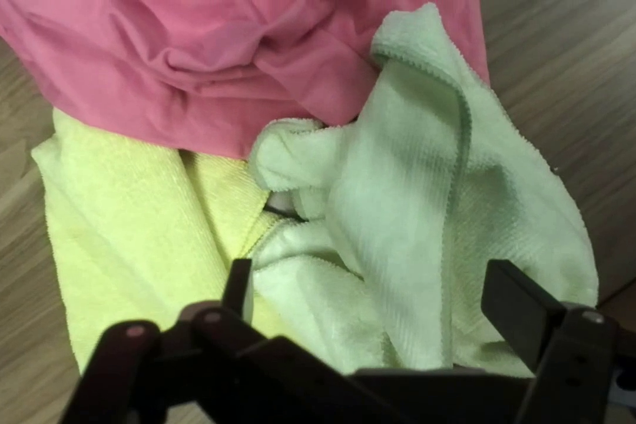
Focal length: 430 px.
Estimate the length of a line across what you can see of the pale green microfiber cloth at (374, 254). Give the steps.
Real size ≈ 16.3 cm
Edge pixels: (285, 319), (529, 143)
Size in pixels = √((529 − 285)² + (319 − 143)²) = 301 px
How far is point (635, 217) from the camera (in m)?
0.257
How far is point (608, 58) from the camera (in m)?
0.245
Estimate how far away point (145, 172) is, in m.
0.232
